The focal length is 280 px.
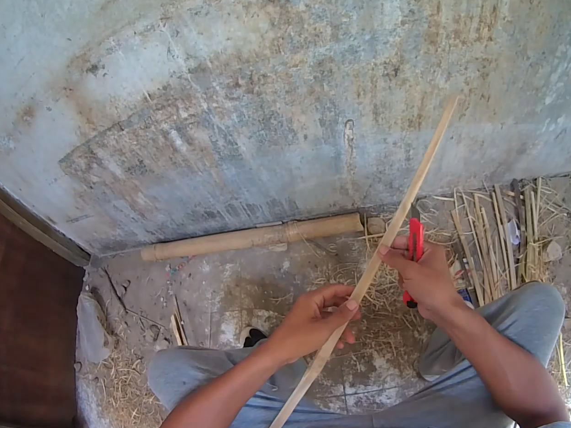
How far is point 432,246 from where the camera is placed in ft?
1.11

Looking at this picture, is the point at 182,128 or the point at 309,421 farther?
the point at 182,128

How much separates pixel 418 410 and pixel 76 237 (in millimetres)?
1315

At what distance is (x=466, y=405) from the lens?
0.902ft

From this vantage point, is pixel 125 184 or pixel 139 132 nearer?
pixel 139 132

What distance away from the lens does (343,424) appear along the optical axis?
33.4cm

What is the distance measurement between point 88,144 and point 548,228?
4.901 ft

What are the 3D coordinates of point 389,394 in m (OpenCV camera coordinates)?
(0.274, 0.501, 0.629)

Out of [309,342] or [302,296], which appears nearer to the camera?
[309,342]

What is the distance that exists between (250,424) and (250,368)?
12.9 cm

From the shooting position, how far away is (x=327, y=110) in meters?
0.62

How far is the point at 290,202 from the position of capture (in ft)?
3.00

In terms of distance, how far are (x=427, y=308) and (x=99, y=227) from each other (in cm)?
112.0

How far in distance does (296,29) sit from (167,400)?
0.67 m

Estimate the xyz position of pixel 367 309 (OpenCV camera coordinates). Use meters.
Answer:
(0.233, 0.278, 0.764)

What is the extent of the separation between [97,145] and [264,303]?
2.255 feet

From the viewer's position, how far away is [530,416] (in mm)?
191

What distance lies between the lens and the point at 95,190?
769 mm

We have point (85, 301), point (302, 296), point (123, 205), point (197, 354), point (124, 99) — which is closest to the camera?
point (302, 296)

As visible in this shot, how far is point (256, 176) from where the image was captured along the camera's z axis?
2.635 feet

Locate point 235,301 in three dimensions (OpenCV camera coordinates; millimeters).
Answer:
(-167, 285, 891)

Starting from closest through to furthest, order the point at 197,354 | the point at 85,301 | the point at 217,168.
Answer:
1. the point at 197,354
2. the point at 217,168
3. the point at 85,301

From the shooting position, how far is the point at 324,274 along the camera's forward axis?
2.834 feet
